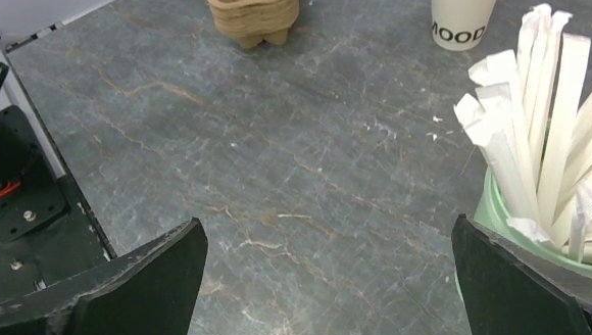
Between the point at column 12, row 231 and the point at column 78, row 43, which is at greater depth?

point at column 78, row 43

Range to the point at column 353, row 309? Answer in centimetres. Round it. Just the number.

38

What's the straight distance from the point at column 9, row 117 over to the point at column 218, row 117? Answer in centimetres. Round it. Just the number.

26

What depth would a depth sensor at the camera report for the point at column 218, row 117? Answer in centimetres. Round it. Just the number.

53

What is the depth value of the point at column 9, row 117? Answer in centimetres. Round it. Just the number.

57

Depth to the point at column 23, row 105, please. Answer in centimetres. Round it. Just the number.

60

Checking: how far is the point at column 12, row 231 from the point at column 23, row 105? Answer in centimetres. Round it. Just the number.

20

